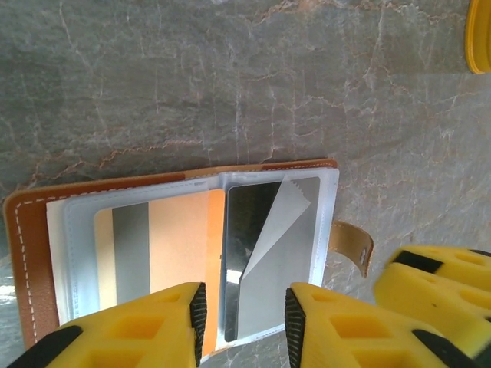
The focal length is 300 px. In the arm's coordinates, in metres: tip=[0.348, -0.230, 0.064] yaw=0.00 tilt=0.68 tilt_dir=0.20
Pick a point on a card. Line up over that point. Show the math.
Card: pixel (165, 253)
Where the gripper would land: (185, 246)
Offset right in the image ≈ -0.009 m
Offset up in the image ≈ 0.000 m
Image right, in the arm's axes = (cos(yaw), sin(yaw)) = (cos(0.00), sin(0.00)) = (1.000, 0.000)
Image up, in the arm's axes = (-sin(yaw), cos(yaw)) = (0.000, 1.000)
Move = offset right × image right + offset up × image up = -0.009 × (1.000, 0.000) + 0.000 × (0.000, 1.000) = (-0.009, 0.000) m
Goal = tip + move = (0.348, -0.230) + (-0.009, 0.000) = (0.339, -0.230) m
Length of the move = √((-0.009)² + 0.000²) = 0.009 m
Lined up before the move (within 0.02 m)? 0.009 < 0.02, so yes
